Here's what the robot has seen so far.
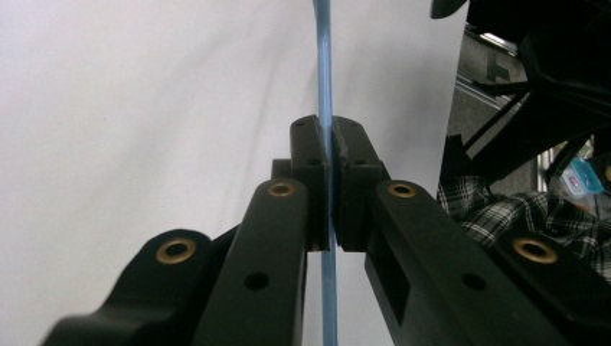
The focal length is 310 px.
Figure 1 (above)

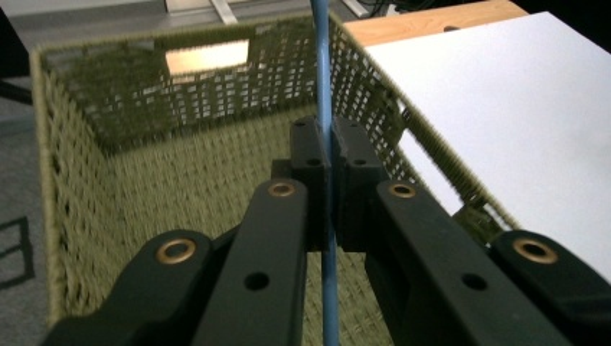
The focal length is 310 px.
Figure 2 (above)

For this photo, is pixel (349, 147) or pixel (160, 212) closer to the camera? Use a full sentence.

Of pixel (349, 147) and pixel (160, 212), the camera is closer to pixel (349, 147).

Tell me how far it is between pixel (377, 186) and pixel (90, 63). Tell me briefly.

As the crow flies, pixel (377, 186) to pixel (90, 63) is 29.4 centimetres.

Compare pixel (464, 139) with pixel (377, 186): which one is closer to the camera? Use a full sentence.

From the camera's viewpoint, the closer of pixel (464, 139) and pixel (377, 186) is pixel (377, 186).

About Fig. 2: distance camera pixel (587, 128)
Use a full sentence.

From where the picture was taken, pixel (587, 128) is about 46.4 centimetres away.

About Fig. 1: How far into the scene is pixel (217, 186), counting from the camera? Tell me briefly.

Pixel (217, 186) appears at a camera distance of 25.8 centimetres.

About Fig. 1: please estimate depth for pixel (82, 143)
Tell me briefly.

The camera depth at pixel (82, 143) is 24.4 centimetres.

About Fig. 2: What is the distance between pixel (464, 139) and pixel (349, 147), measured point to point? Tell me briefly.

Straight-line distance, pixel (464, 139) to pixel (349, 147): 37.4 centimetres.

